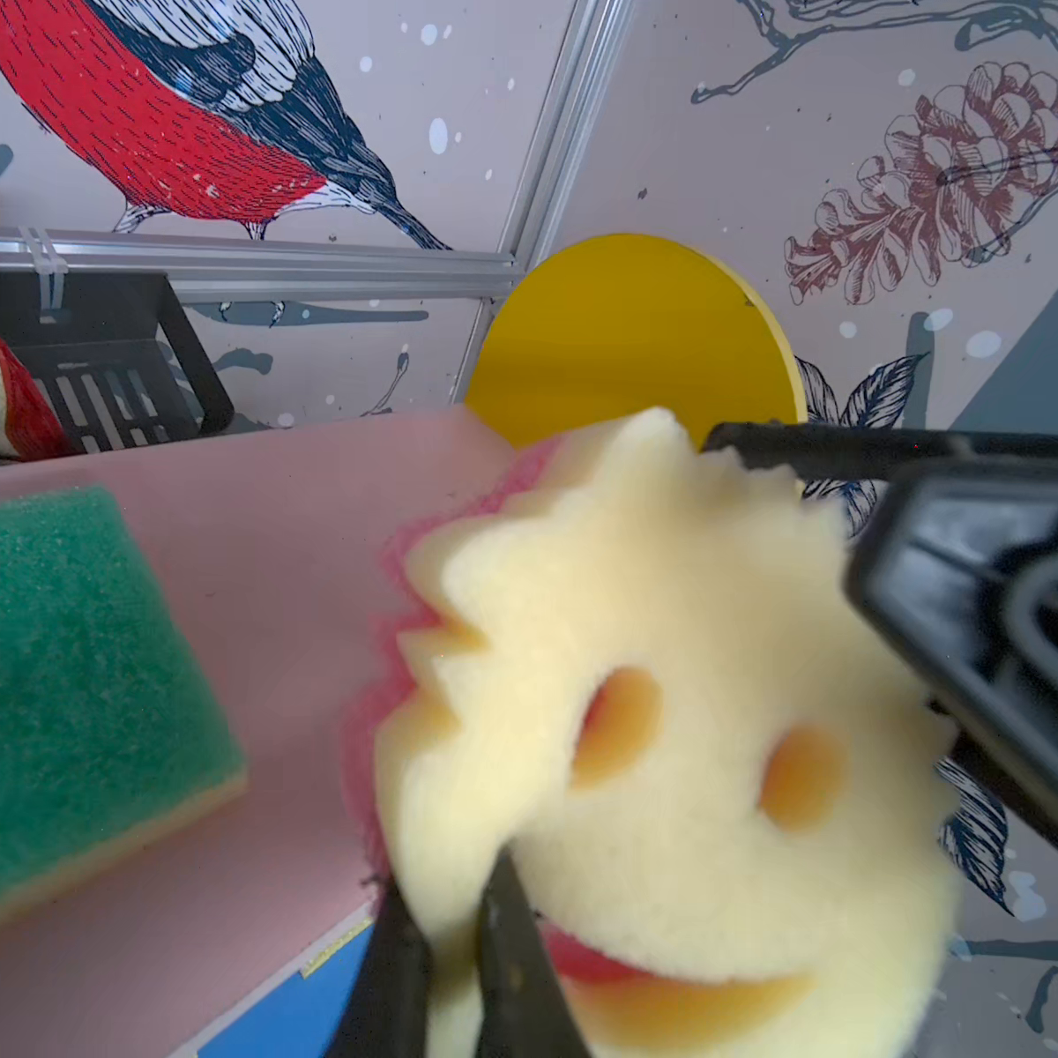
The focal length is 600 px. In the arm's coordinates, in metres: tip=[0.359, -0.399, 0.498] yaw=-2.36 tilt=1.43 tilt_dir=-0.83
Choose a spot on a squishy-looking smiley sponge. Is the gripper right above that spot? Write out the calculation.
Squishy-looking smiley sponge: at (655, 714)
Going straight down, the gripper lands at: (443, 860)
Gap right in the picture: about 0.022 m
Gap up in the picture: about 0.006 m
Picture right, in the arm's axes = (cos(yaw), sin(yaw)) = (cos(-2.36), sin(-2.36)) = (-0.710, -0.704)
Picture up, in the arm's axes = (-sin(yaw), cos(yaw)) = (0.704, -0.710)
Move = gap right * picture right + gap up * picture up = 0.022 * (-0.710, -0.704) + 0.006 * (0.704, -0.710) = (-0.011, -0.020) m
New position = tip + move = (0.359, -0.399) + (-0.011, -0.020) = (0.348, -0.419) m
Distance to move = sqrt((-0.011)^2 + (-0.020)^2) = 0.023 m
Lined up (within 0.02 m)? 0.023 >= 0.02, so no
